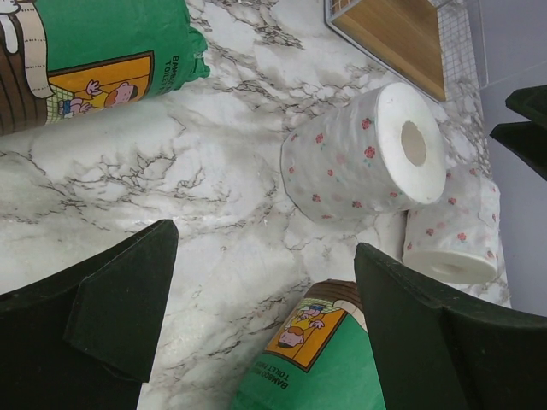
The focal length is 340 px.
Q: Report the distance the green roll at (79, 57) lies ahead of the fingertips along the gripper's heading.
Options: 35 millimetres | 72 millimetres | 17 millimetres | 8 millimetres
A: 72 millimetres
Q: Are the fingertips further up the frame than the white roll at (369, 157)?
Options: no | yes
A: no
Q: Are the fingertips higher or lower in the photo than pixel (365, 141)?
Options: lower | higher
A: lower
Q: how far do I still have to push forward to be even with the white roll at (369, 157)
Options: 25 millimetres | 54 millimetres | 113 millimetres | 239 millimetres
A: 113 millimetres
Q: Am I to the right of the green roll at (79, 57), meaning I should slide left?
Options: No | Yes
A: Yes
